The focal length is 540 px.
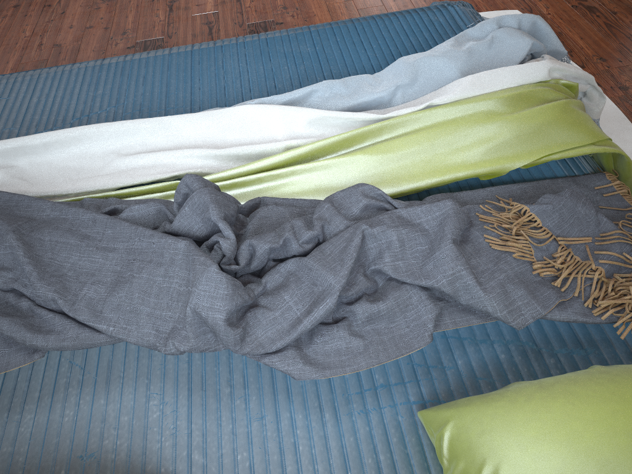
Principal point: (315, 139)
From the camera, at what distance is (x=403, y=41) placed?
1835 millimetres

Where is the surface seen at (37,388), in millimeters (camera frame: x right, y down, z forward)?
(-540, 483, 1044)

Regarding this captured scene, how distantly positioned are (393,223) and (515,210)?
0.27 m

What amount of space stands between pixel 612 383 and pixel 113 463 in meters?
0.84

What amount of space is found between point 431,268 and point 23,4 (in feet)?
9.29

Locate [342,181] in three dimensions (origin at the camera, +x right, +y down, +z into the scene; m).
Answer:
(0.06, 0.10, 1.29)

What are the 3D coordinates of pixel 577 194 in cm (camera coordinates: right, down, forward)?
(57, 12, 117)

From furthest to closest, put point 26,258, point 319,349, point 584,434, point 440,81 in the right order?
point 440,81 → point 26,258 → point 319,349 → point 584,434

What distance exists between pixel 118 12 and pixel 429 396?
2470 mm

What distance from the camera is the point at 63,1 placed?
9.66ft

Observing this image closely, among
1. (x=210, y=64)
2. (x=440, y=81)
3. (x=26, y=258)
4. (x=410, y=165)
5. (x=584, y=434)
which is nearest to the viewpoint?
(x=584, y=434)

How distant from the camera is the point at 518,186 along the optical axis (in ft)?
4.18

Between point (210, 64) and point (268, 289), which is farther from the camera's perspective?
point (210, 64)

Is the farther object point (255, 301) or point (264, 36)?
point (264, 36)

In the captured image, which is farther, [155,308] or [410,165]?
[410,165]

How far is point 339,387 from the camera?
996mm

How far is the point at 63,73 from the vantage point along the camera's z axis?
186 cm

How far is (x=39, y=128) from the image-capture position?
164 cm

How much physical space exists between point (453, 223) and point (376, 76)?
2.17ft

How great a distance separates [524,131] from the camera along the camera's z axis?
132cm

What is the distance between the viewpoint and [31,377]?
1.06m

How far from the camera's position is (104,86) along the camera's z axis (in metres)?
1.78

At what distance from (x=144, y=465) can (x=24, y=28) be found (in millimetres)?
2457
